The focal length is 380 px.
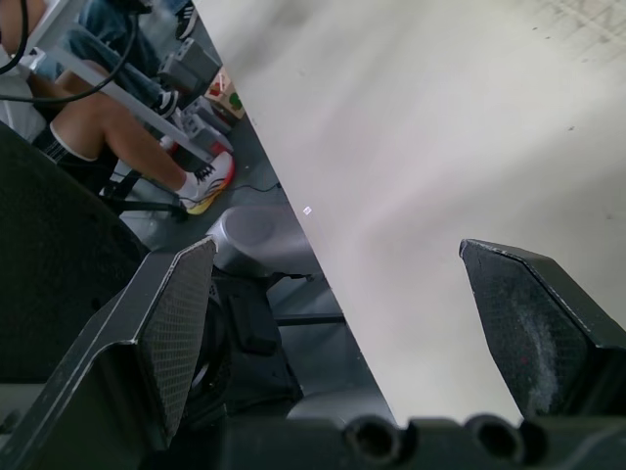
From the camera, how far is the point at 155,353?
0.064 meters

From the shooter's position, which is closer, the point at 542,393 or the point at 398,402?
the point at 542,393

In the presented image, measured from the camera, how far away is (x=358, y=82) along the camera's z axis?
0.742 feet

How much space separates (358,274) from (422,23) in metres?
0.145

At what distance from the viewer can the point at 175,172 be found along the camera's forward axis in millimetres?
1304

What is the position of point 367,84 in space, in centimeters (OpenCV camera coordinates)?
(3.0, -8.8, 22.1)

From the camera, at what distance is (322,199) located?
21.4 cm

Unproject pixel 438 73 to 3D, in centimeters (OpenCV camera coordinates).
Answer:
(6.3, -8.3, 19.4)

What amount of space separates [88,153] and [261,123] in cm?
108.6

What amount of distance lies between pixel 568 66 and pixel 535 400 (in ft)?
0.480

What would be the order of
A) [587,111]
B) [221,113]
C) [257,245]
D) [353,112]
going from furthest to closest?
[221,113] → [257,245] → [353,112] → [587,111]

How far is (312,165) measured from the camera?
0.744ft

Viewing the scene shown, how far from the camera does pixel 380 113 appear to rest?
209 mm

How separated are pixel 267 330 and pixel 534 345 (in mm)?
338

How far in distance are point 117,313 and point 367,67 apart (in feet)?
0.682

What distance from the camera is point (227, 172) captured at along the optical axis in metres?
1.342

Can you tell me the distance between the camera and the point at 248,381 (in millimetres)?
337

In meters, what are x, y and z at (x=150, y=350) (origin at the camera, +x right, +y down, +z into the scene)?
(-0.027, 0.019, 0.063)

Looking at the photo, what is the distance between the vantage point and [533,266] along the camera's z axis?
0.245ft

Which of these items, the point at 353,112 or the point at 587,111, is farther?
the point at 353,112

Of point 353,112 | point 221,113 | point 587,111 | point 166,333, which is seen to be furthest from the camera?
point 221,113

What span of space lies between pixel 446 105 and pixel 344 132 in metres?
0.058

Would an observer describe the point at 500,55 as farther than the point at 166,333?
Yes
